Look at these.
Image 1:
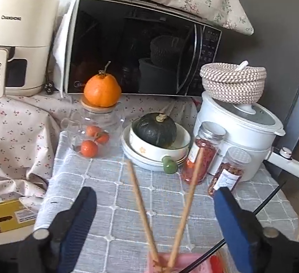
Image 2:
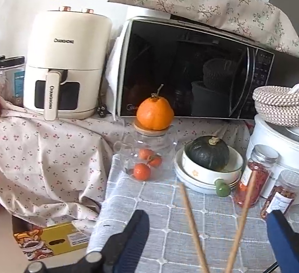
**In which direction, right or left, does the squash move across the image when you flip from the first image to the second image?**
right

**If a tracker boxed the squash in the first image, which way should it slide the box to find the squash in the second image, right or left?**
right

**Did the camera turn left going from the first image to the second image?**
yes

